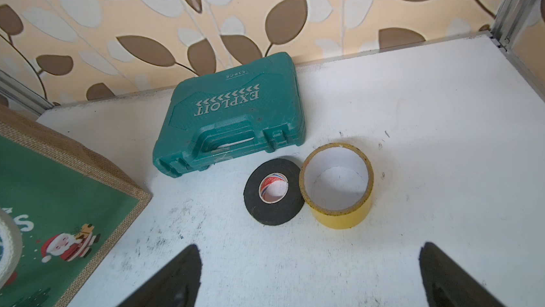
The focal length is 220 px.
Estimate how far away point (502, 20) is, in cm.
40.8
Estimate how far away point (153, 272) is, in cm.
29.5
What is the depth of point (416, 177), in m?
0.297
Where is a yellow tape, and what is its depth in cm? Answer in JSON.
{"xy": [342, 219], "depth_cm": 25.0}
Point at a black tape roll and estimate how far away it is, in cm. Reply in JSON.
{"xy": [275, 214], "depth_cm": 28.7}
